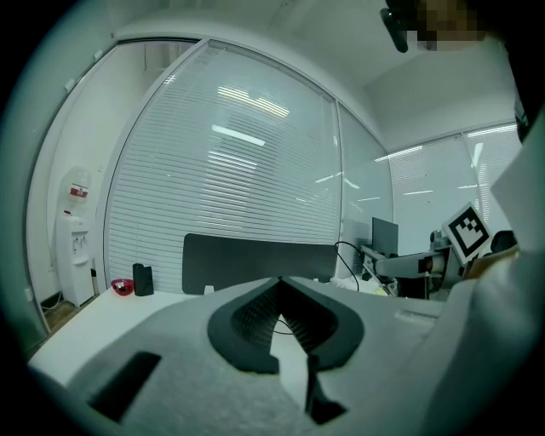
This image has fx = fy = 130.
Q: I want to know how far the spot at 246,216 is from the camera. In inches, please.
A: Maybe 20.9 in.
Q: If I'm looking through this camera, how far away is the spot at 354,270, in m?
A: Estimated at 0.886 m.
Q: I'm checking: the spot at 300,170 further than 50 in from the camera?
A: No.
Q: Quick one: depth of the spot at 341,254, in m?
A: The depth is 0.801 m.
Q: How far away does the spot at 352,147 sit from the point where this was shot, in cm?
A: The camera is 95.4 cm from the spot at 352,147.
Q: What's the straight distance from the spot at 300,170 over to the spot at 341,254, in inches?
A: It comes to 24.1 in.
